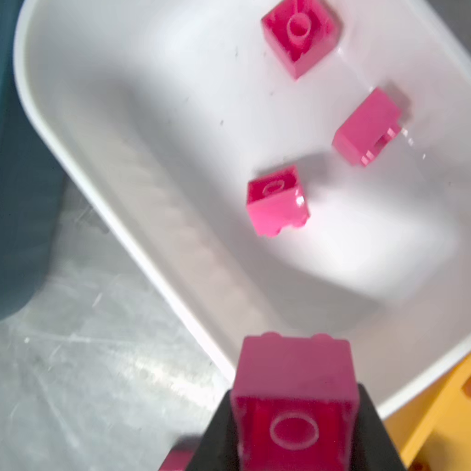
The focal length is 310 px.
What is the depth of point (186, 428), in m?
0.214
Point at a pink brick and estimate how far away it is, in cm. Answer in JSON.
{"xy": [294, 390], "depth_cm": 7.5}
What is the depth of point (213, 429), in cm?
7.3
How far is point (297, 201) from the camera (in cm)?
16.6
